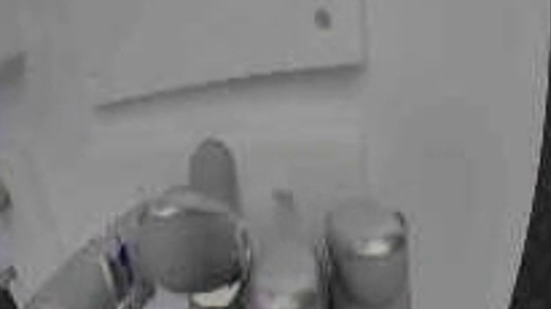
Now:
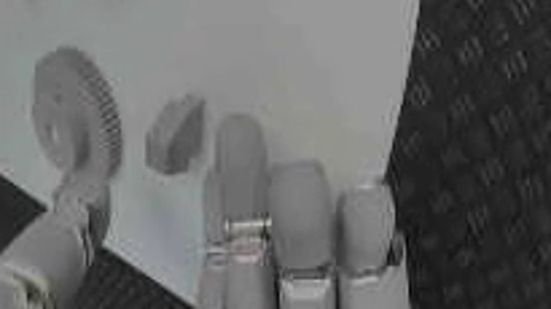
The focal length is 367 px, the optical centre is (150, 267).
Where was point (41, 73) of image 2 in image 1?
out of view
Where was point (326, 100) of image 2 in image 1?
out of view
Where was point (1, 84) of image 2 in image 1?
out of view
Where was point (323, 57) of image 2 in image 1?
out of view
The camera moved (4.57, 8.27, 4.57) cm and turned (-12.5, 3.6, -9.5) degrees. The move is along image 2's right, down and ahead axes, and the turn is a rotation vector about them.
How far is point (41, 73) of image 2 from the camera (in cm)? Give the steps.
In image 1: out of view, so can't triangulate
Depth by eye ≈ 17.6 cm
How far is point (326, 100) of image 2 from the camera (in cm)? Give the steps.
In image 1: out of view, so can't triangulate
Depth by eye ≈ 10.2 cm
